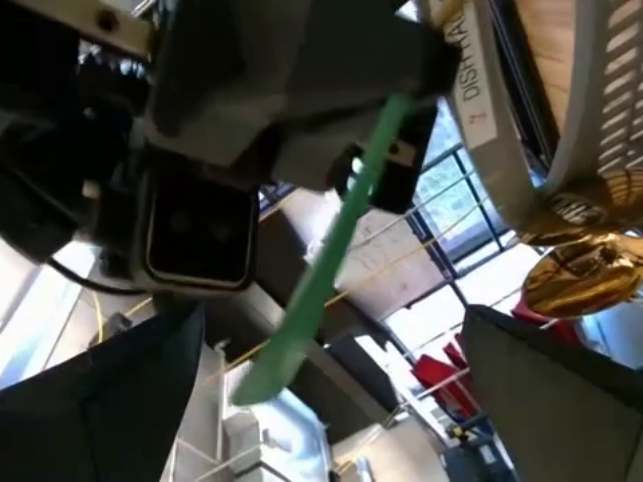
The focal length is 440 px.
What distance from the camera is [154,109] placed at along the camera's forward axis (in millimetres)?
117

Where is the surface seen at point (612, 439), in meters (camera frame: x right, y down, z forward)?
(0.042, 0.029, 0.065)

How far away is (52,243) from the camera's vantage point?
179 millimetres

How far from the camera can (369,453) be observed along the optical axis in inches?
166.01

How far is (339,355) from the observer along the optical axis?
4.193 m

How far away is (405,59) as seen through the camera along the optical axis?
0.093m

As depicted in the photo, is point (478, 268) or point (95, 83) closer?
point (95, 83)

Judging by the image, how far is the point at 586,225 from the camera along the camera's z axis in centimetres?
22.2

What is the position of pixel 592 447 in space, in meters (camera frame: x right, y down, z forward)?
(0.042, 0.032, 0.069)

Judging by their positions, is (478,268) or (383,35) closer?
(383,35)

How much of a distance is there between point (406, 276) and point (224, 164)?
398.9 centimetres

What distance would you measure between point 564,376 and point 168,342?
0.069 m

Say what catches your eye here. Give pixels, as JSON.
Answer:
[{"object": "handle", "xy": [324, 255]}]

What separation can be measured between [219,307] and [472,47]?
3.913 meters

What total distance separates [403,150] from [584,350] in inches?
5.25

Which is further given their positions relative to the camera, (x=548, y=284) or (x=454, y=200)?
(x=454, y=200)

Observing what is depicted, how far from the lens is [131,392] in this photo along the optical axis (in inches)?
2.58

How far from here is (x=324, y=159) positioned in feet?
0.486
